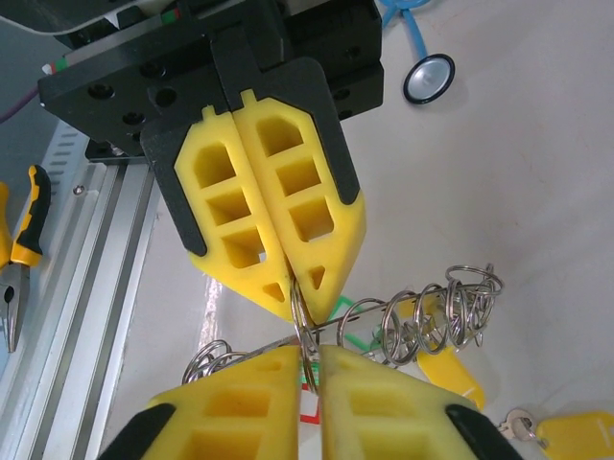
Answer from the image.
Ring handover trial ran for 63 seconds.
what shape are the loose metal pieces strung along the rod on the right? round rings
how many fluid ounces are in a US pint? There are 16 US fluid ounces in a US pint.
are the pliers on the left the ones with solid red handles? No, the pliers on the left have yellow and black handles.
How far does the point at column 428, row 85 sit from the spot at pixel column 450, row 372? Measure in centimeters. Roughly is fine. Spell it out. Twenty-three centimetres.
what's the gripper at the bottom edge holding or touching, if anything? thin metal rings
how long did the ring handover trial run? It ran for 63 seconds.
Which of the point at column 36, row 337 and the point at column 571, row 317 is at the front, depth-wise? The point at column 571, row 317.
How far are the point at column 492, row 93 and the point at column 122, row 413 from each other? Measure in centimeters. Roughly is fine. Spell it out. Thirty-eight centimetres.
